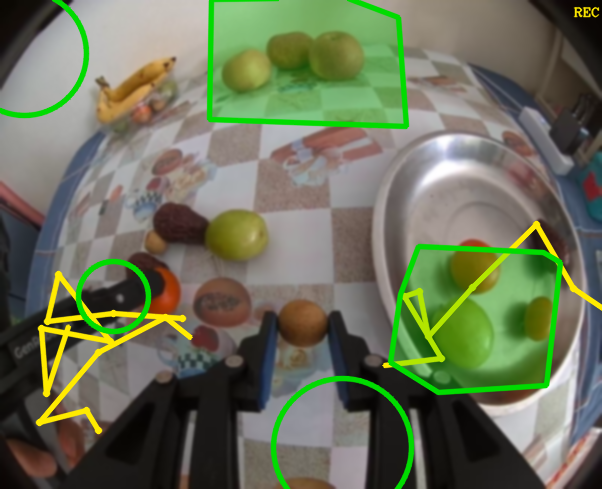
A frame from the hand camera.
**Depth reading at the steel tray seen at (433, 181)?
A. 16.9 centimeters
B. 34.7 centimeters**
A

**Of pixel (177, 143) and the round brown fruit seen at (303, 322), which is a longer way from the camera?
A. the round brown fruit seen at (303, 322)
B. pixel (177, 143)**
B

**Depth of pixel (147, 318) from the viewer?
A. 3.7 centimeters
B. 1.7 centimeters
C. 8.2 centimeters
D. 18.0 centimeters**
D

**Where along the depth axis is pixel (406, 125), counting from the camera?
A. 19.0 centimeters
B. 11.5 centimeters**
A

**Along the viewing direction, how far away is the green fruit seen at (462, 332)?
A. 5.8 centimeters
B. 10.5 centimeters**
B

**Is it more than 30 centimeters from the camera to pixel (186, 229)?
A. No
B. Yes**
A

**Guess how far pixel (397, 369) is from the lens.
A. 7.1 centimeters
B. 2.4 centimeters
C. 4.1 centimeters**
A

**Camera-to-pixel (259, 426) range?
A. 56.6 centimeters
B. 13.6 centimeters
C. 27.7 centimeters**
B

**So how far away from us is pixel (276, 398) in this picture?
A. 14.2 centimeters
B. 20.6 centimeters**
A

